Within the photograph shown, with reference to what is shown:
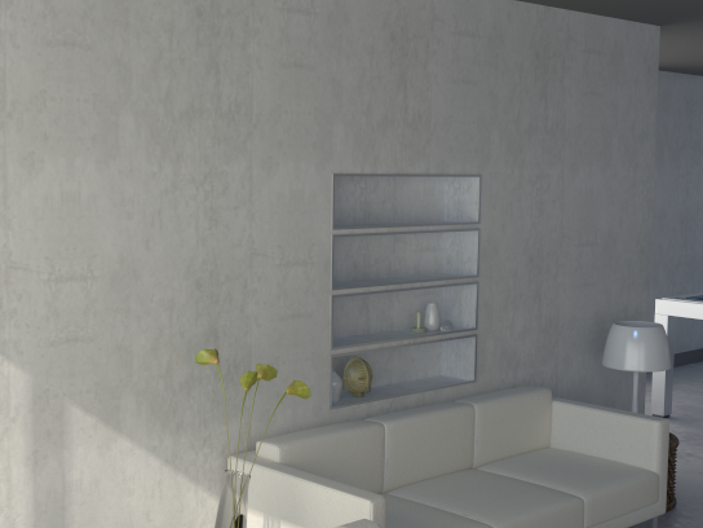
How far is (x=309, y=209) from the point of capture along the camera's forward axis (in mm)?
4656

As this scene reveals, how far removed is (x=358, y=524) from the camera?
3599 millimetres

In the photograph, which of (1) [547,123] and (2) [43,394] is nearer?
(2) [43,394]

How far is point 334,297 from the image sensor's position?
478cm

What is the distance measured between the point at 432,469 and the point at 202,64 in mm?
1971

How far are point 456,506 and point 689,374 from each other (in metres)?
5.47

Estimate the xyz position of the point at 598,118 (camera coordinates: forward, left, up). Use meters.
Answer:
(5.97, -1.30, 0.76)

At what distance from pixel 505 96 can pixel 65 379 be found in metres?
2.56

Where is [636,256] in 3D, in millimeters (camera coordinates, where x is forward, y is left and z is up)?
(6316, -1586, 40)

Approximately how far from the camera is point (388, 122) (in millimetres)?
4921

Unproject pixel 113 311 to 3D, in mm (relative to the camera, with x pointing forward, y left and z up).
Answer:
(4072, 837, -166)

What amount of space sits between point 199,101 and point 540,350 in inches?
94.1

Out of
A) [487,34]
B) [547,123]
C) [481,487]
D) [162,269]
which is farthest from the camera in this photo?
[547,123]

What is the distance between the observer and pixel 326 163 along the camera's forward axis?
470 centimetres

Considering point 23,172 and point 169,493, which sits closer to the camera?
point 23,172

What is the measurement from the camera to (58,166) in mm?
3889

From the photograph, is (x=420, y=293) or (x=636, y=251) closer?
(x=420, y=293)

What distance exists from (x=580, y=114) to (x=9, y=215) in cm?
315

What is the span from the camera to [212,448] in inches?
174

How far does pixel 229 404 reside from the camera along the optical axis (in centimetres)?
445

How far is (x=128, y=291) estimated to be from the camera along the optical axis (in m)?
4.11

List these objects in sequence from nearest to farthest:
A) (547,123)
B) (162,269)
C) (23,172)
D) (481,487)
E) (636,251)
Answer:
(23,172) → (162,269) → (481,487) → (547,123) → (636,251)

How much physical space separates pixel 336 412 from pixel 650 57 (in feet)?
9.30
